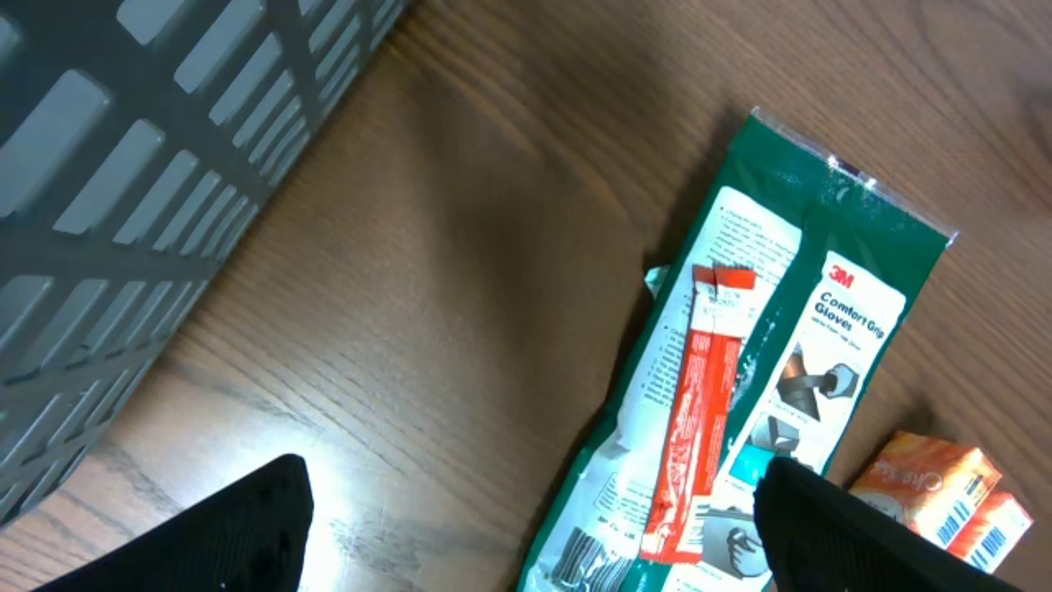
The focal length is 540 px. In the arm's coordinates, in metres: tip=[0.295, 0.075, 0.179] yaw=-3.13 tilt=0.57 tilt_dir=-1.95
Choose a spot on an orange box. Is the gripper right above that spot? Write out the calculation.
Orange box: pixel (944, 492)
Spot straight below the gripper: (440, 384)
Error right in the image ≈ 0.261 m
Error up in the image ≈ -0.055 m
Image right, in the arm's axes = (cos(yaw), sin(yaw)) = (cos(-3.13), sin(-3.13)) = (-1.000, -0.012)
Image up, in the arm's axes = (-sin(yaw), cos(yaw)) = (0.012, -1.000)
Move = error right × image right + error up × image up = 0.261 × (-1.000, -0.012) + (-0.055) × (0.012, -1.000) = (-0.262, 0.052) m
Goal = tip + move = (0.295, 0.075) + (-0.262, 0.052) = (0.033, 0.127) m
Distance to move = √((-0.262)² + 0.052²) = 0.267 m
Lined up (within 0.02 m)? 0.267 ≥ 0.02, so no
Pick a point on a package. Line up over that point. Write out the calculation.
Package: pixel (773, 344)
Spot straight below the gripper: (440, 384)
Error right in the image ≈ 0.165 m
Error up in the image ≈ 0.023 m
Image right, in the arm's axes = (cos(yaw), sin(yaw)) = (cos(-3.13), sin(-3.13)) = (-1.000, -0.012)
Image up, in the arm's axes = (-sin(yaw), cos(yaw)) = (0.012, -1.000)
Move = error right × image right + error up × image up = 0.165 × (-1.000, -0.012) + 0.023 × (0.012, -1.000) = (-0.165, -0.025) m
Goal = tip + move = (0.295, 0.075) + (-0.165, -0.025) = (0.130, 0.050) m
Distance to move = √((-0.165)² + (-0.025)²) = 0.167 m
Lined up before the move (within 0.02 m)? 0.167 ≥ 0.02, so no
